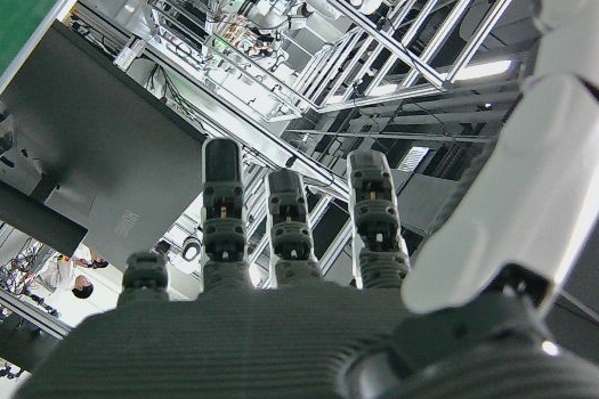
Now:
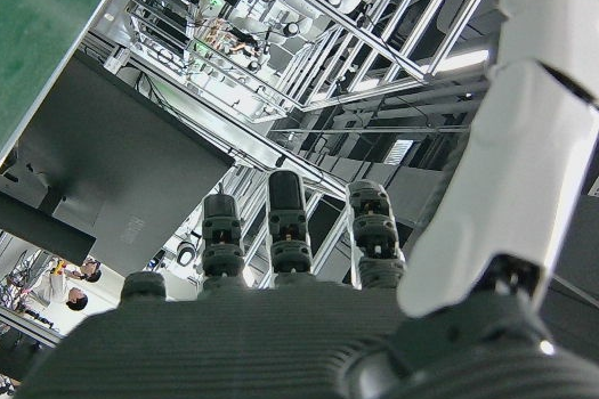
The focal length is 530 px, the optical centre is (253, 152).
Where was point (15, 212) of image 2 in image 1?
[6, 197]
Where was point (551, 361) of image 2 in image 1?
on the gripper
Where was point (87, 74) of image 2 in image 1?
[78, 56]
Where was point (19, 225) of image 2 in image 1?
[9, 210]
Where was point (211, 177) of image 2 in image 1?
hidden
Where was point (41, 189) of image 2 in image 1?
[35, 176]
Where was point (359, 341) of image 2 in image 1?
on the gripper
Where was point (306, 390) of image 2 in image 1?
on the gripper
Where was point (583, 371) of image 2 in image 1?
on the gripper
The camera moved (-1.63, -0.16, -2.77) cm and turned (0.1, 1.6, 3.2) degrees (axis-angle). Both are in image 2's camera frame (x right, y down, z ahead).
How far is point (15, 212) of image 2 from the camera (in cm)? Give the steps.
In image 1: (6, 197)
Lens distortion: small
Corrected for the turn = (6, 197) rotated by (-0.1, -1.6, -3.2) degrees = (-9, 213)
Parallax in x = -9 - 15 = -24 px
Pixels from centre = -9 - 253 = -262 px
Depth = (focal length * move right - pixels from centre * move ahead) / parallax = (530 * (-1.63) - (-262) * (-2.77)) / (-24) = (-863.9 - 725.74) / (-24) = -1589.64 / (-24) = 66.2 cm
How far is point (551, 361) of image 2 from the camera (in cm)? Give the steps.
In image 1: it moves with the camera, so can't triangulate
Depth by eye ~ 6.7 cm
